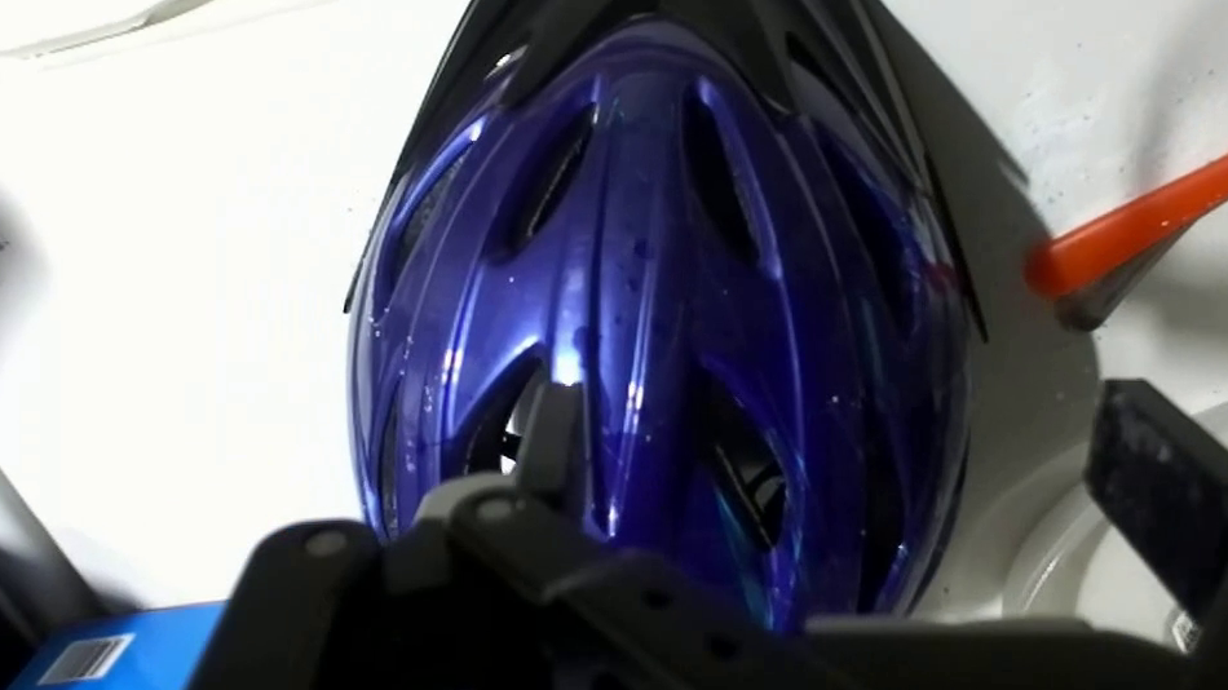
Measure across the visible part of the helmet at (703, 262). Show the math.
True size ≈ 18.5 cm
Endpoints: (389, 189), (969, 325)
Size in the image = √((969 - 389)² + (325 - 189)²) = 596 px
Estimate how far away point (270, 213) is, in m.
0.385
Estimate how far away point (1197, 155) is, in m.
0.335
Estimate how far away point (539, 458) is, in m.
0.129
